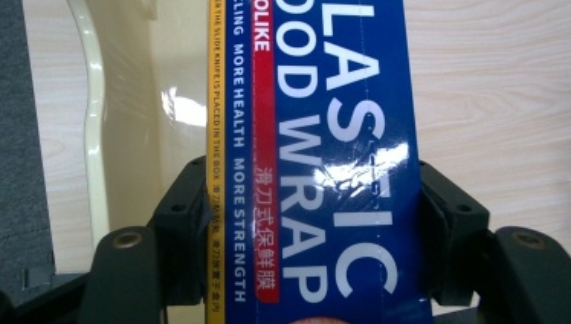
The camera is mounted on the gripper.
distance from camera to the spot at pixel (329, 307) ... 8.0 centimetres
true distance the spot at pixel (493, 181) to the box near (322, 165) ... 42.3 centimetres
farther from camera (the spot at pixel (113, 283) vs the box near (322, 165)) ... the box near (322, 165)
distant one of the spot at pixel (493, 181), the spot at pixel (354, 294) ... the spot at pixel (493, 181)
the spot at pixel (347, 6) distance from lens ... 9.5 centimetres
the spot at pixel (107, 141) distance from lens ... 19.5 centimetres
